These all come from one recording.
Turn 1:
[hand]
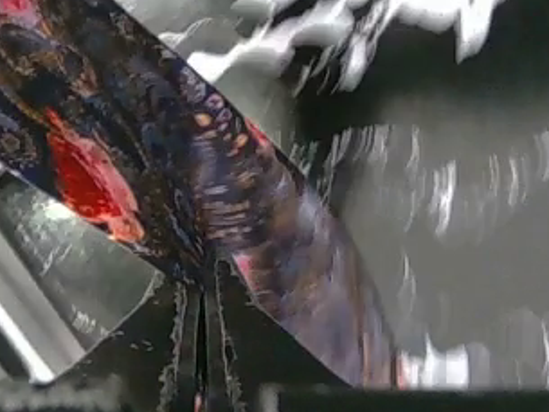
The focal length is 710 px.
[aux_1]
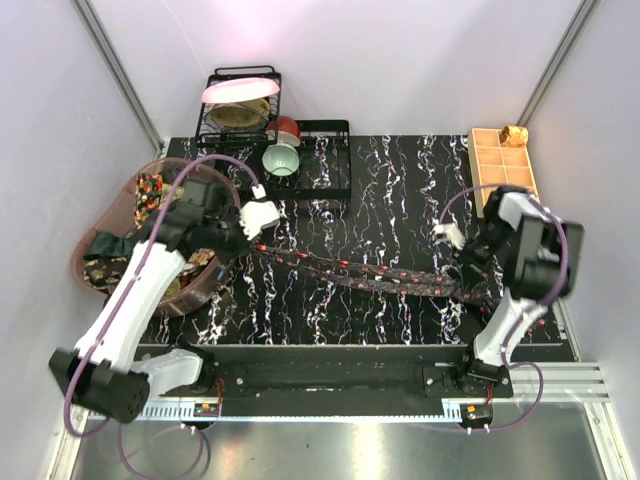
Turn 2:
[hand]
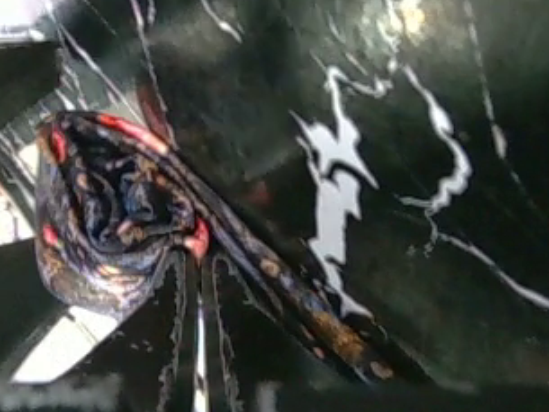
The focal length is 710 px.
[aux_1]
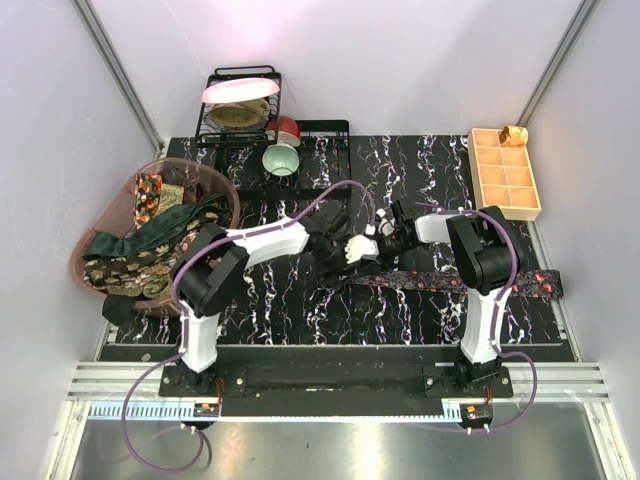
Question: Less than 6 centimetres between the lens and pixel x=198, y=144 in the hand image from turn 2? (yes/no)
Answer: No

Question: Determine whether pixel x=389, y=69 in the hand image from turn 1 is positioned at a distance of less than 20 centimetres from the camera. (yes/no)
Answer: Yes

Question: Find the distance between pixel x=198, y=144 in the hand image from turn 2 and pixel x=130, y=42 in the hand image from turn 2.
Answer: 2.2 centimetres

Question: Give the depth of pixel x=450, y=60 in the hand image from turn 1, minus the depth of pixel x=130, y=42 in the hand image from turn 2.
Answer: 2.6 centimetres

